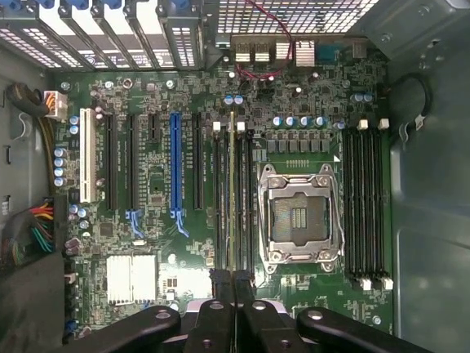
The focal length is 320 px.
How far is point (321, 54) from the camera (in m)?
0.305
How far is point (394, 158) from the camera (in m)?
0.308
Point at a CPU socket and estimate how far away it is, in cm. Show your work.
Pixel: (300, 228)
Endpoints: (299, 175), (302, 262)
Span in pixels = √((302 − 299)² + (262 − 175)²) = 87 px
Physical span ≈ 8.3 cm
Depth = focal length × physical span ÷ span in pixels = 320 × 8.3 ÷ 87 = 30.5 cm
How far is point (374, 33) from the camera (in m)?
0.254
